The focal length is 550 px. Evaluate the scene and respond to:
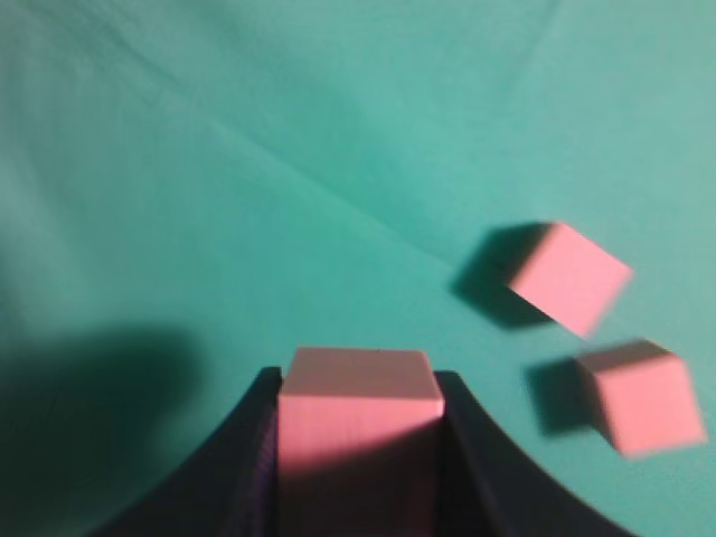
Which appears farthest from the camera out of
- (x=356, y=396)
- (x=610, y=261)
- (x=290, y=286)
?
(x=290, y=286)

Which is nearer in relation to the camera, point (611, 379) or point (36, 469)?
point (611, 379)

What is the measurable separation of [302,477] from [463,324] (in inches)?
5.35

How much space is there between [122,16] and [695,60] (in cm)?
23.4

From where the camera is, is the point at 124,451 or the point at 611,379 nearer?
the point at 611,379

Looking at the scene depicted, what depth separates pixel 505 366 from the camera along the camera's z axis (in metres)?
0.23

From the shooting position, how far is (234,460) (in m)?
0.08

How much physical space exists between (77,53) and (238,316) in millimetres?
134

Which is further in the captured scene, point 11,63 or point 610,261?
point 11,63

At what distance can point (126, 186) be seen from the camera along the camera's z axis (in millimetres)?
237

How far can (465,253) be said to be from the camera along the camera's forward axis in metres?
0.22

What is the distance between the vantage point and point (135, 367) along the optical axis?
0.24 metres

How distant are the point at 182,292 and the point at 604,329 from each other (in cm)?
17.4

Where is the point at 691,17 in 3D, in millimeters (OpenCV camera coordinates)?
(128, -90, 214)

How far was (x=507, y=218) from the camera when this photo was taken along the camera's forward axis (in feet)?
0.72

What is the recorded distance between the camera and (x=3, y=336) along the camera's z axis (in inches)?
9.46

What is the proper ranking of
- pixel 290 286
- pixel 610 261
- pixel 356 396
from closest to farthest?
pixel 356 396, pixel 610 261, pixel 290 286

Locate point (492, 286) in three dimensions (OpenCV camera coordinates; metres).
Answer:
(0.054, 0.016, 0.223)

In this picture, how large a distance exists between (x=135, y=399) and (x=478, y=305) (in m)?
0.15

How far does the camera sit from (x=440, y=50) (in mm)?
222

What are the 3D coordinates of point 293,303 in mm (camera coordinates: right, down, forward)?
(-28, 23, 231)

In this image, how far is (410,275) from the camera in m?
0.23
